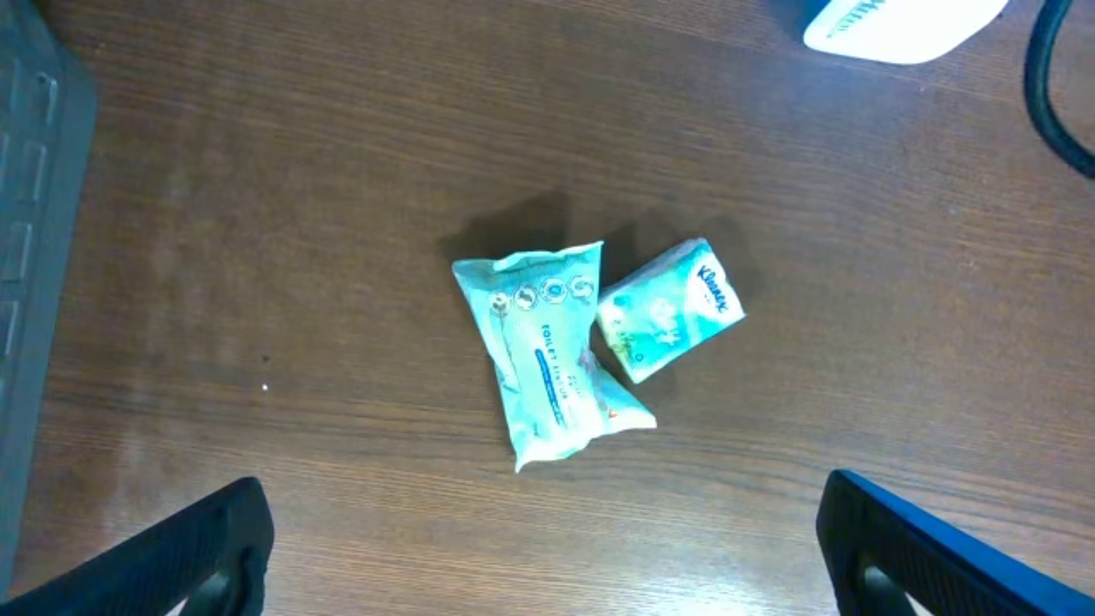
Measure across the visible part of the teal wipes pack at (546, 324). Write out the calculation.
True size ≈ 11.0 cm
Edge pixels: (525, 252), (584, 446)
Apparent size = √((584 - 525)² + (446 - 252)²) = 203 px
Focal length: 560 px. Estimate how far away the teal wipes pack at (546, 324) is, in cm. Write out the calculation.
Distance = focal length · true size / apparent size = 560 · 11.0 / 203 = 30.3 cm
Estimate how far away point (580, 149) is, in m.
0.33
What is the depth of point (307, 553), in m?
0.32
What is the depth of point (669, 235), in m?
0.33
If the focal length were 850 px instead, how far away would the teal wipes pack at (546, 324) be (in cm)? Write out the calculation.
Distance = focal length · true size / apparent size = 850 · 11.0 / 203 = 46.1 cm
